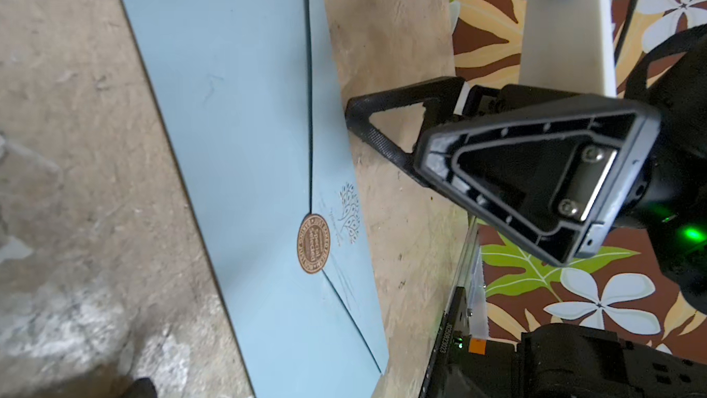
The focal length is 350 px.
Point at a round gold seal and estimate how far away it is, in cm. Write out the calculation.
Position in the image: (313, 235)
Edge pixels: (313, 214), (313, 273)
Size in the image = 273 - 214 = 59 px
Actual size: about 2.7 cm
Depth = focal length * actual size / size in the image = 350 * 2.7 / 59 = 16.0 cm
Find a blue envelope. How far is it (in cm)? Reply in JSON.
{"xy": [230, 29], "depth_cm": 12.8}
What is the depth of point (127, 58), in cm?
9.6
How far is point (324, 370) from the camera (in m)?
0.177
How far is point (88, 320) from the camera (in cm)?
8.6
